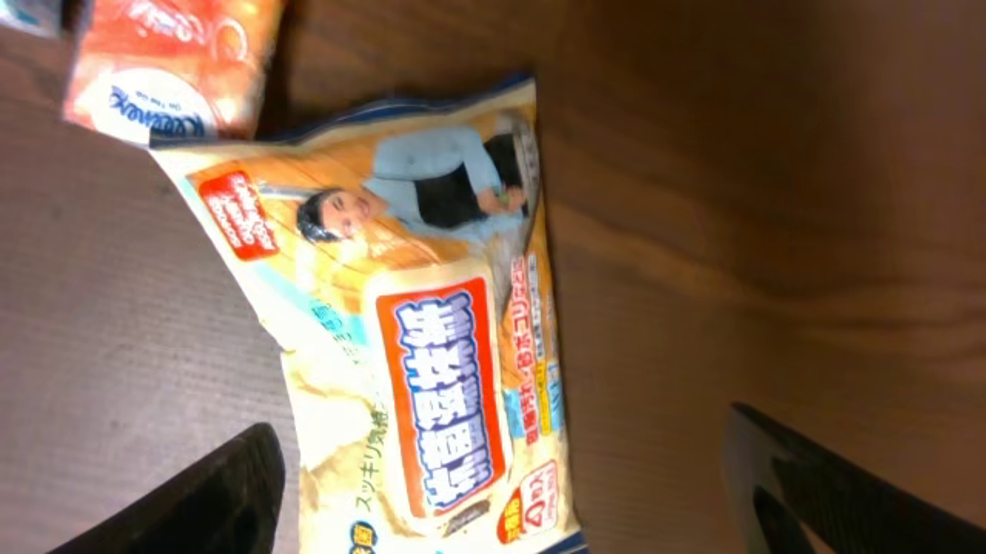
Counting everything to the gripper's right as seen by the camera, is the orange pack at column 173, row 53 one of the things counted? No.
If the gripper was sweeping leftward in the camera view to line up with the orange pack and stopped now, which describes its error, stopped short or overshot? Stopped short.
